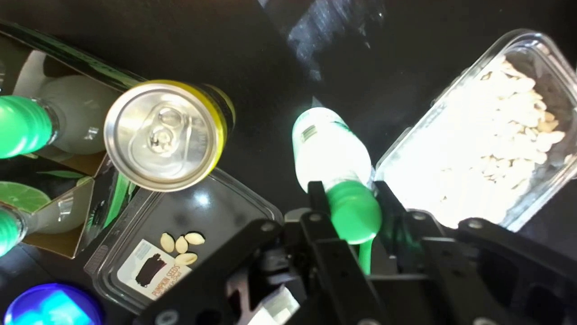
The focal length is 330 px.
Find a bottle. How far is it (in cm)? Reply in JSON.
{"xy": [57, 118], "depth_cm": 16.1}
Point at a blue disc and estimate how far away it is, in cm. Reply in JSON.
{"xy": [52, 304], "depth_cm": 32.6}
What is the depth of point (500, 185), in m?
0.312
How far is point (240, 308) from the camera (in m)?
0.099
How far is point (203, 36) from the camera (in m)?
0.291
